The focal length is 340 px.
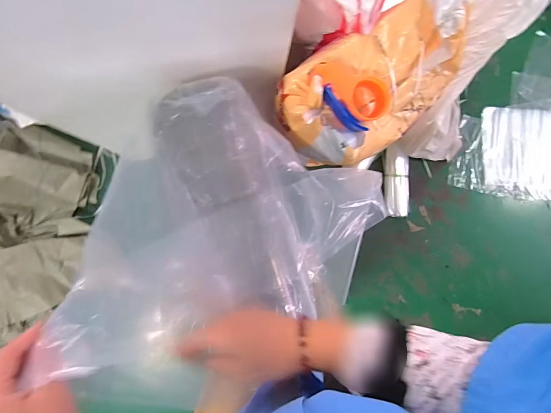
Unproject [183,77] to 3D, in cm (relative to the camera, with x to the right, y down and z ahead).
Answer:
(-18.6, -26.2, 69.8)

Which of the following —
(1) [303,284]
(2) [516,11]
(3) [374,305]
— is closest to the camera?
(1) [303,284]

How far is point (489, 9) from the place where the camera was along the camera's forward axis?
37.23 inches

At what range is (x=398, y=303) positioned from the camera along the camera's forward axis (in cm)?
133.6

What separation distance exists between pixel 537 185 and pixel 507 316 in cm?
58.4

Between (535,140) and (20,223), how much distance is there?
80.22 inches

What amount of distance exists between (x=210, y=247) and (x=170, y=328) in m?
0.125

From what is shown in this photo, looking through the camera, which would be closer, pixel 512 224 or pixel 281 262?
pixel 281 262

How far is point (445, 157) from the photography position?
1.341 meters

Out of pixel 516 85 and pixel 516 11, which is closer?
pixel 516 11

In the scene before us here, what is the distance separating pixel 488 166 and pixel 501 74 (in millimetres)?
451

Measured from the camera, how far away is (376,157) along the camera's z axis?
1286mm

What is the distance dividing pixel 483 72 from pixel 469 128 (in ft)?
1.103

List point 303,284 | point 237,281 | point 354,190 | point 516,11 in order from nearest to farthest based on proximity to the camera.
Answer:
point 237,281
point 303,284
point 354,190
point 516,11

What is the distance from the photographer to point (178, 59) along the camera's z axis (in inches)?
26.66

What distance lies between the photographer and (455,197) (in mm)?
1343

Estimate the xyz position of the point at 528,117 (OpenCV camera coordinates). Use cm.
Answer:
(112.6, -39.6, 142.1)

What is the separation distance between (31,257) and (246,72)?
36.68 inches

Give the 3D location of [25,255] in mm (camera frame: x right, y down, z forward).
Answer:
(-784, 156, 1114)

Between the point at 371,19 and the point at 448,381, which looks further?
the point at 371,19

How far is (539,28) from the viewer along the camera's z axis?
144.5 cm

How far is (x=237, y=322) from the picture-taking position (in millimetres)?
328

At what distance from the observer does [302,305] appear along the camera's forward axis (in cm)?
56.0
